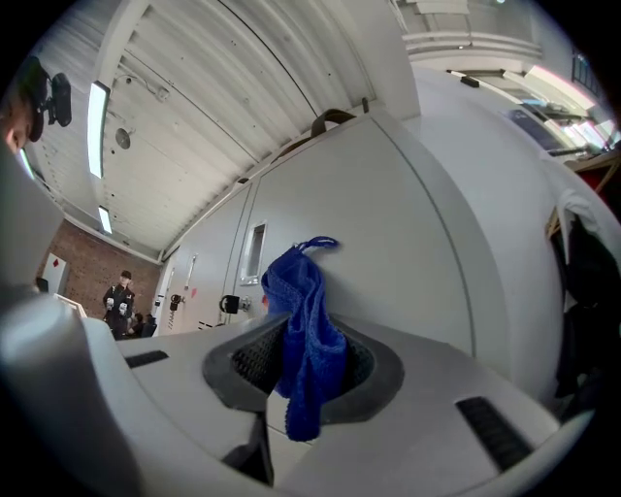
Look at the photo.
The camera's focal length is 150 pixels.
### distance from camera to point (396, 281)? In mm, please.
approximately 103 mm

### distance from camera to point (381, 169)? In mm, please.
approximately 149 mm

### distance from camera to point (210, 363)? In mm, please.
approximately 44 mm

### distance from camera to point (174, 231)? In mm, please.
approximately 2430 mm

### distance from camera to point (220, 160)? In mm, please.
approximately 1293 mm

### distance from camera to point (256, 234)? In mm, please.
approximately 227 mm

